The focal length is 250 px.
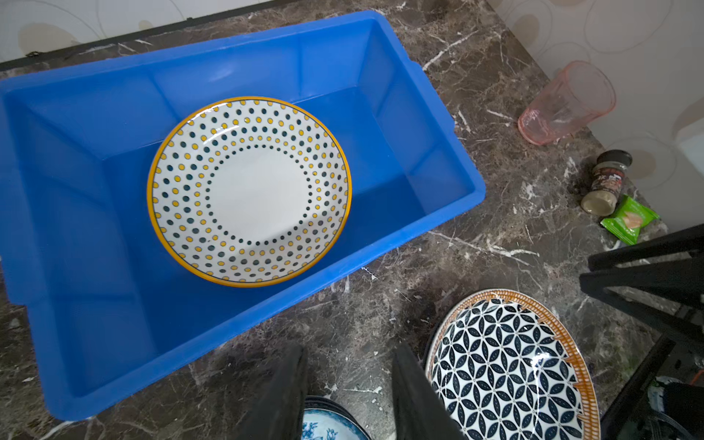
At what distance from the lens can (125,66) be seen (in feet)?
0.712

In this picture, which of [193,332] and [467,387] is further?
[467,387]

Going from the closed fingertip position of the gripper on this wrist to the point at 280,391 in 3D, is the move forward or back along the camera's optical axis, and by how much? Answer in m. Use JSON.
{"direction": "back", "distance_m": 0.024}

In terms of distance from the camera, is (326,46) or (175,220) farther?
(326,46)

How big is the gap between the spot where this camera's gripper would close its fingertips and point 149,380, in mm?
149

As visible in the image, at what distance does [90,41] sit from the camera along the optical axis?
338 mm

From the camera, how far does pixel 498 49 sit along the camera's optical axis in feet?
1.530

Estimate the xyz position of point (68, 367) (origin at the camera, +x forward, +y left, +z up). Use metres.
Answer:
(0.149, 0.170, -0.084)

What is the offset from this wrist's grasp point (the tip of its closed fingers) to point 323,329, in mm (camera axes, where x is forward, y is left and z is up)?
(182, 27, -64)

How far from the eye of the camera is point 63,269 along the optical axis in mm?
169

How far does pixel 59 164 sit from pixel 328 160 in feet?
0.794

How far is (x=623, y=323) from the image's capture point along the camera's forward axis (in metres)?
0.354

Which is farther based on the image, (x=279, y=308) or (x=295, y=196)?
(x=295, y=196)

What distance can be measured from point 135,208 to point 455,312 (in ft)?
1.175

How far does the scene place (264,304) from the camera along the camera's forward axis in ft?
0.599

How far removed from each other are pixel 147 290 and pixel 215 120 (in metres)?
0.181

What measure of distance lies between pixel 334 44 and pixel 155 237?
11.35 inches

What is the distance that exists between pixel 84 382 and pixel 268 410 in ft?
0.577

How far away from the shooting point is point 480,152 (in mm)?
390

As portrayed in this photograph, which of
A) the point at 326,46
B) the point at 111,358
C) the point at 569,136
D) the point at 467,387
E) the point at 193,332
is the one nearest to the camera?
the point at 111,358

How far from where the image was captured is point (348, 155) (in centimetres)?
33.8

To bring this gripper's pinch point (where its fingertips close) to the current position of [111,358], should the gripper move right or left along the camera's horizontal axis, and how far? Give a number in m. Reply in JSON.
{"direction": "left", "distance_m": 0.171}

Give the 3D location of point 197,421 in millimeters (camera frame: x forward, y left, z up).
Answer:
(234, 144, -179)

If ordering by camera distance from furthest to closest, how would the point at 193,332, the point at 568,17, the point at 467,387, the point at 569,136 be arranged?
1. the point at 568,17
2. the point at 569,136
3. the point at 467,387
4. the point at 193,332

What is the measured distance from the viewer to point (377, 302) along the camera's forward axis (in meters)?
0.296

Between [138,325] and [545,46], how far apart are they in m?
0.793

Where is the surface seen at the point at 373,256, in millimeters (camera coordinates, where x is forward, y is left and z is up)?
(207, -20, -29)
